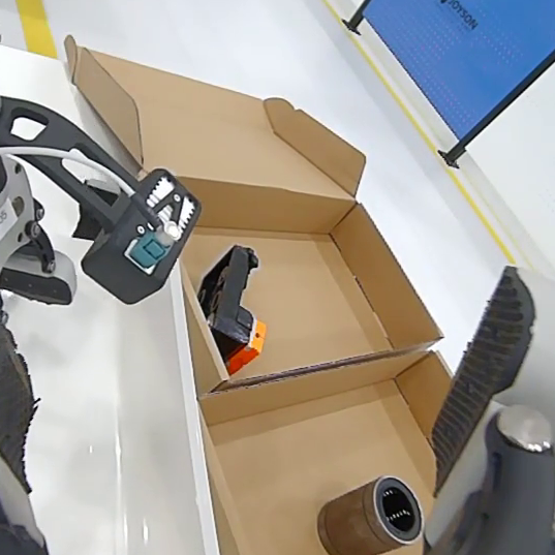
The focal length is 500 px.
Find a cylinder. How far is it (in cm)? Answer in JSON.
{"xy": [377, 518], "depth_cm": 36.1}
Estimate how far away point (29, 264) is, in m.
0.31
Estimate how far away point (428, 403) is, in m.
0.54
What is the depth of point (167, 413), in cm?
31.8
